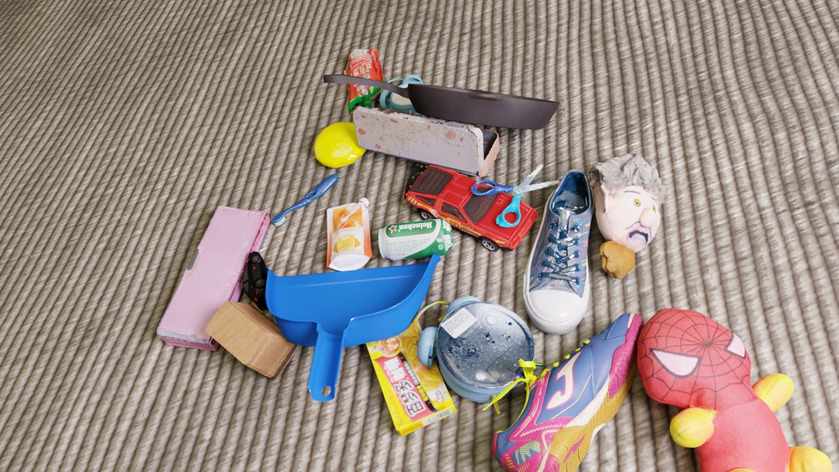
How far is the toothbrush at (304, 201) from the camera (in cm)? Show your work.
Edges: (274, 224), (338, 176)
Actual size parallel to the image plane ≈ 12.9 cm
Size in the image = sqrt((338 - 274)^2 + (224 - 176)^2) = 80 px
Focal length ≈ 600 px
Depth = focal length * actual size / size in the image = 600 * 12.9 / 80 = 96.8 cm
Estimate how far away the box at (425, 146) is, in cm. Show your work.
Edges: (352, 119), (497, 155)
Actual size parallel to the image plane ≈ 23.4 cm
Size in the image = sqrt((497 - 352)^2 + (155 - 119)^2) = 149 px
Depth = focal length * actual size / size in the image = 600 * 23.4 / 149 = 94.2 cm
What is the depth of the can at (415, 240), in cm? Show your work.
Edges: (378, 244), (452, 236)
Actual size parallel to the image plane ≈ 10.6 cm
Size in the image = sqrt((452 - 378)^2 + (244 - 236)^2) = 74 px
Depth = focal length * actual size / size in the image = 600 * 10.6 / 74 = 85.9 cm
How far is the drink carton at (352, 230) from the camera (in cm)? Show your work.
Edges: (350, 203), (350, 270)
Actual size parallel to the image plane ≈ 10.2 cm
Size in the image = 270 - 203 = 67 px
Depth = focal length * actual size / size in the image = 600 * 10.2 / 67 = 91.3 cm
